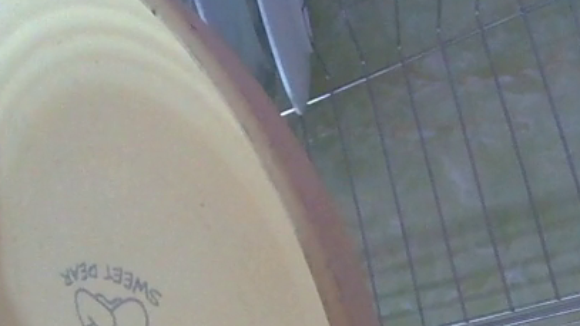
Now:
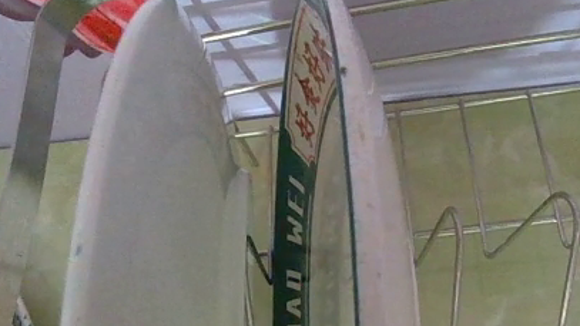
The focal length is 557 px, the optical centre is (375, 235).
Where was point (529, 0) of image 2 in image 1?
out of view
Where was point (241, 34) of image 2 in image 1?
out of view
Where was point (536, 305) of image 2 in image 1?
out of view
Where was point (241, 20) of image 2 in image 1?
out of view
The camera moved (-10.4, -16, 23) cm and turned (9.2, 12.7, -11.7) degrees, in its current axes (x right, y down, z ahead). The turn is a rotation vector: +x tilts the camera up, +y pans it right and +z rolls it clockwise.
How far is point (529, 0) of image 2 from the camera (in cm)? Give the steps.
Match in image 1: out of view, so can't triangulate
Depth ≈ 22.4 cm
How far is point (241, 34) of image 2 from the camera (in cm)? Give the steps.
Match in image 1: out of view, so can't triangulate
Depth ≈ 22.9 cm
